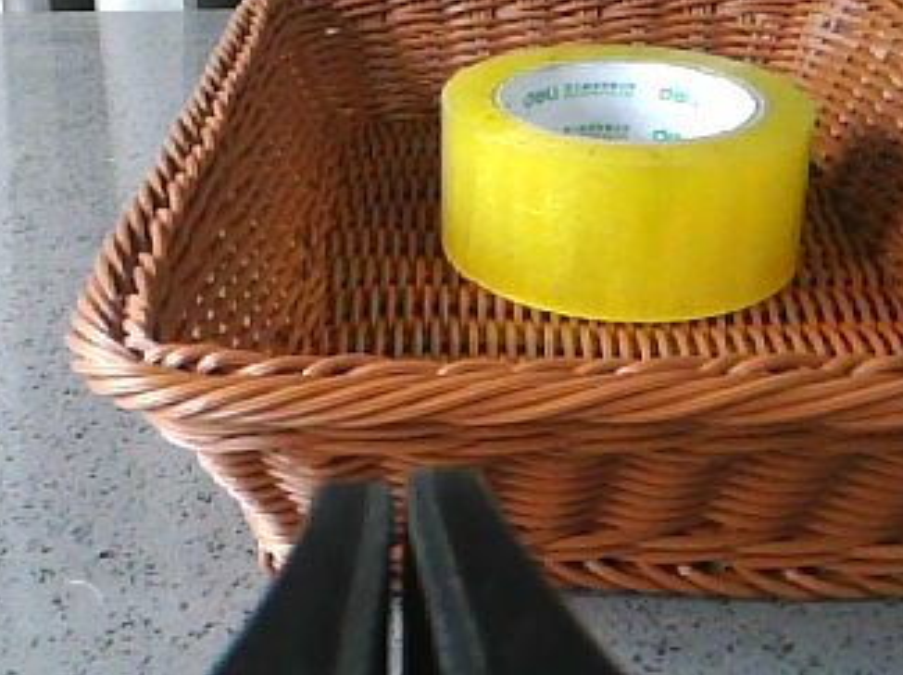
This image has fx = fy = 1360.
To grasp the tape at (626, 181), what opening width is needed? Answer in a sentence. It's about 106 millimetres across.
